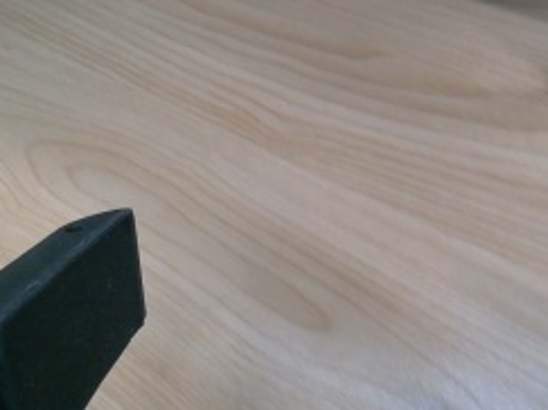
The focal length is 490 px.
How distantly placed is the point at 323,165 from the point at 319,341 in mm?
63

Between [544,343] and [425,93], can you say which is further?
[425,93]

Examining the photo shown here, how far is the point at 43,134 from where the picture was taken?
0.586 ft

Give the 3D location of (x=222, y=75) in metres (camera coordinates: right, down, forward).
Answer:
(-0.020, -0.052, 0.200)

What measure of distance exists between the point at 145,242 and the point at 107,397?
1.73 inches

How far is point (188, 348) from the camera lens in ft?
0.406

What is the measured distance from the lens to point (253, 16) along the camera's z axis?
9.10 inches

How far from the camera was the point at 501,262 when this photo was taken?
0.444ft

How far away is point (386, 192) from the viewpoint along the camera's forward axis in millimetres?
155

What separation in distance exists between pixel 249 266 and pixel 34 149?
0.088 meters

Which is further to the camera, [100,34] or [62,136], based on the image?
[100,34]

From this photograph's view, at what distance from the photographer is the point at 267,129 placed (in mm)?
177

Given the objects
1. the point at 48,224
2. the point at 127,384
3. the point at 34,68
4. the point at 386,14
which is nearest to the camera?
the point at 127,384

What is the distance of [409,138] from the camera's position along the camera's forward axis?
0.172m

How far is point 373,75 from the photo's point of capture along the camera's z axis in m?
0.198

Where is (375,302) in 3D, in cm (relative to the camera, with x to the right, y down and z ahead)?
(2.7, 2.6, 12.9)

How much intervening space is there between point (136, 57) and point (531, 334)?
179 millimetres

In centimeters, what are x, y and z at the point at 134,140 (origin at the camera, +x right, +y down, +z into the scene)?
(-4.7, -2.2, 17.5)

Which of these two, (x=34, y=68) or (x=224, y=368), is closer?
(x=224, y=368)

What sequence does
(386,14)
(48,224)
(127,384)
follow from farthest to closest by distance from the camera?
(386,14)
(48,224)
(127,384)

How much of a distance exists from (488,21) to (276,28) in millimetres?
103

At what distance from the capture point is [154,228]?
0.148 meters
